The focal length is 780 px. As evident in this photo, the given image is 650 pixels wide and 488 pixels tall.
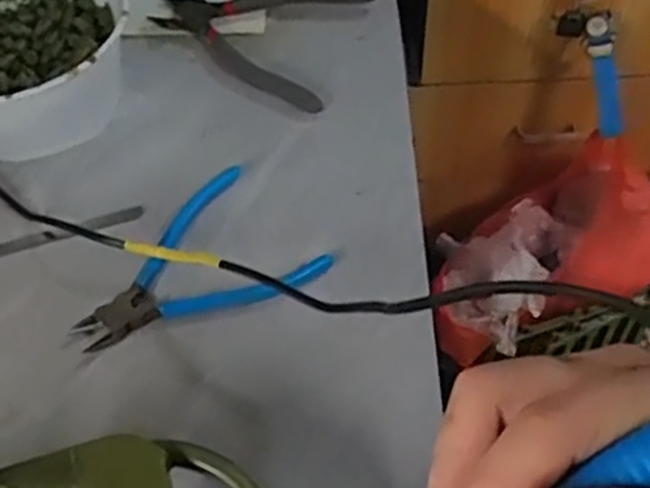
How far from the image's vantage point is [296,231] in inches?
19.87

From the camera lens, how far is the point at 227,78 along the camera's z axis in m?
0.592

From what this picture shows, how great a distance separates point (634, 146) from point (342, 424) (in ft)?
2.203

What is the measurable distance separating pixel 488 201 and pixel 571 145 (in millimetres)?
129

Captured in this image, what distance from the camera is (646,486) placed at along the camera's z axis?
203 mm

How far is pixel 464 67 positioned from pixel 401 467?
0.537m

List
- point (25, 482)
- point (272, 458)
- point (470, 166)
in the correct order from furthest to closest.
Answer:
1. point (470, 166)
2. point (272, 458)
3. point (25, 482)

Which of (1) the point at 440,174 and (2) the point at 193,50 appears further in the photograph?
(1) the point at 440,174

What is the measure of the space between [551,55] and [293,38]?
332 mm

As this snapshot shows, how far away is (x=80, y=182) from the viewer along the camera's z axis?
1.769 ft

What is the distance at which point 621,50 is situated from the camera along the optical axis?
827 millimetres

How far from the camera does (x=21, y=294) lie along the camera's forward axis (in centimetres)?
47.7

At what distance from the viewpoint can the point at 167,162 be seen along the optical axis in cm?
54.7

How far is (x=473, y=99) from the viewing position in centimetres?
85.5

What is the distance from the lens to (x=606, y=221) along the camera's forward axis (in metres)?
0.835

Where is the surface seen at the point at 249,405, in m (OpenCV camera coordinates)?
(-0.040, 0.087, 0.423)

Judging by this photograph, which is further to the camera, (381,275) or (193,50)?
(193,50)

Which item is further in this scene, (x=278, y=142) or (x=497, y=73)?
(x=497, y=73)

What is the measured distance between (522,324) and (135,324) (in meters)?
0.578

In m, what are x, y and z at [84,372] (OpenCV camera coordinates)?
(-0.135, 0.072, 0.440)

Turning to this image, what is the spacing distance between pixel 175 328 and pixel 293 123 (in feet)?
0.615

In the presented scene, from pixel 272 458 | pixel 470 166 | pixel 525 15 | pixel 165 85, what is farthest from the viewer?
pixel 470 166

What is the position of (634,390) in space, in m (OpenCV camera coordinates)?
(0.087, 0.041, 0.220)
